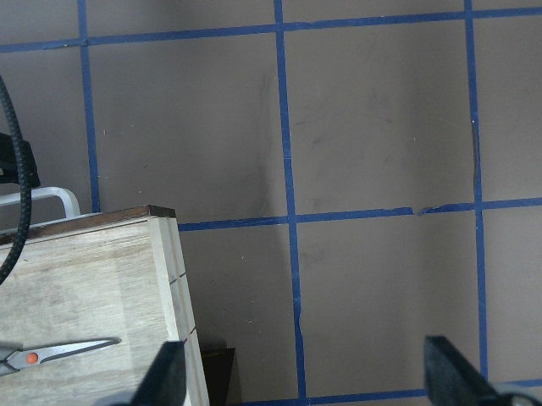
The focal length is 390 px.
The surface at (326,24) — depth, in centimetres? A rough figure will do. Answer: 48 cm.
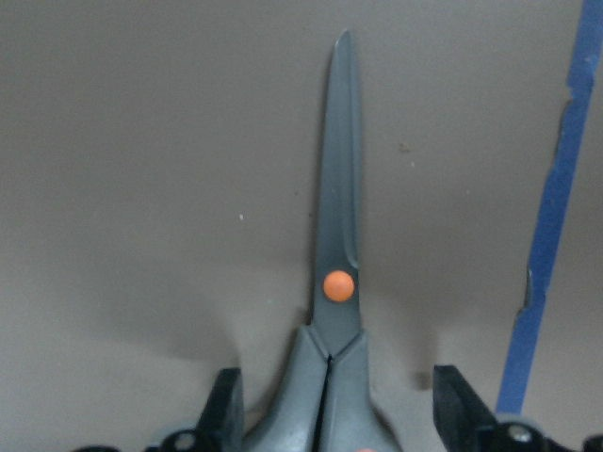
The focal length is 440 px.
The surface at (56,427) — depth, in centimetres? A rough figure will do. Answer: 15 cm.
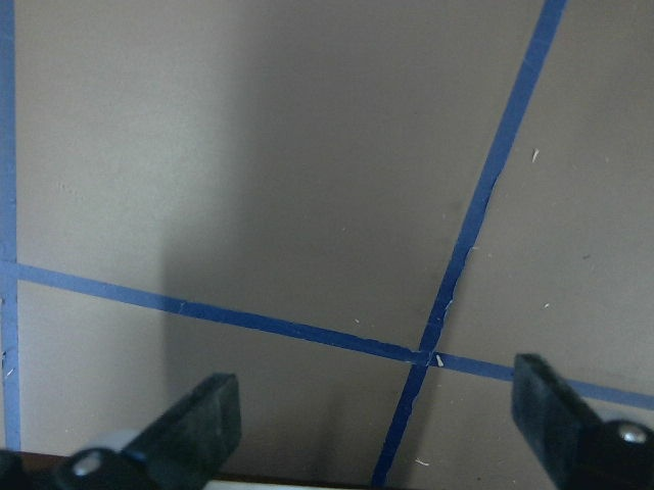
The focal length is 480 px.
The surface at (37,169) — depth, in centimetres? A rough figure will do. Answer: 24 cm.
